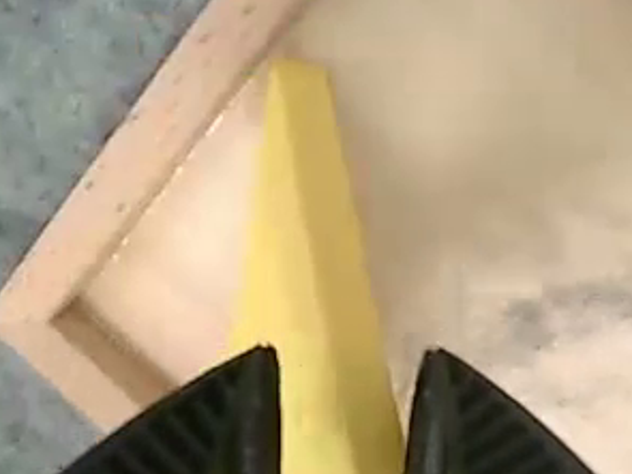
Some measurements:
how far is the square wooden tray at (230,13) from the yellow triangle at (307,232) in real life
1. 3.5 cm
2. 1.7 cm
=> 1. 3.5 cm
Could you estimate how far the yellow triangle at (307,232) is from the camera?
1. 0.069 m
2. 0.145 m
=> 2. 0.145 m
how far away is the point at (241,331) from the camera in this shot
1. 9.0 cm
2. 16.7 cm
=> 2. 16.7 cm
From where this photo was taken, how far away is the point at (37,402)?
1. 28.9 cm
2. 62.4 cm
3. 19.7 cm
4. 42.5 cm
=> 3. 19.7 cm
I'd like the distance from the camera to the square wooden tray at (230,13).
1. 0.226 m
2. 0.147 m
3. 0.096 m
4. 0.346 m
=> 2. 0.147 m
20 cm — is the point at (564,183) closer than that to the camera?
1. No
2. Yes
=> 2. Yes
